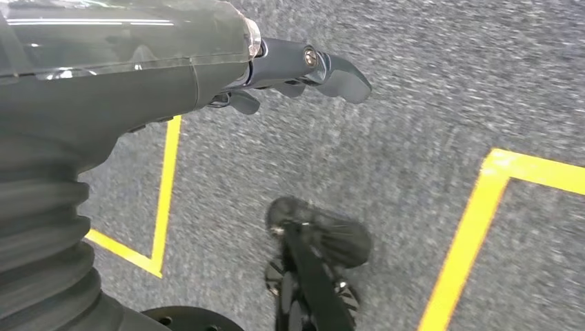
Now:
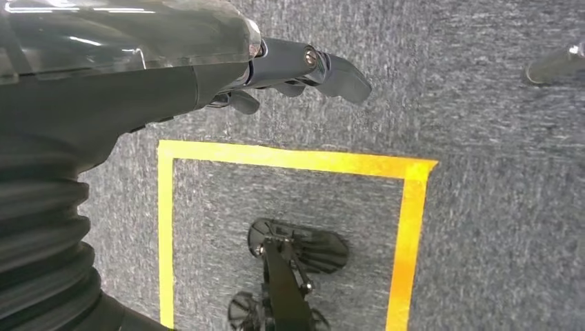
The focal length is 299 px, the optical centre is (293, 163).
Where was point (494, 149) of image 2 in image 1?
out of view
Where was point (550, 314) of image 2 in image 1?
out of view
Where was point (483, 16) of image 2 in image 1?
out of view
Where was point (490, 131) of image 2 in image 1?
out of view
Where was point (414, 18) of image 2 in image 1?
out of view
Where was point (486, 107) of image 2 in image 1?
out of view
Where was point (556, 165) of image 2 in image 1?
out of view
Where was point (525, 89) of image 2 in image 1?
out of view
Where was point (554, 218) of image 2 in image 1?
out of view
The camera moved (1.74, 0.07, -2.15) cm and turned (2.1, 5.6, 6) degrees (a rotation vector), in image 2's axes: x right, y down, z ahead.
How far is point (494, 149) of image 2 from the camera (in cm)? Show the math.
Match in image 1: out of view, so can't triangulate
Depth ≈ 22.3 cm
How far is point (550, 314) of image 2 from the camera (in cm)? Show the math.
Match in image 1: out of view, so can't triangulate
Depth ≈ 23.1 cm
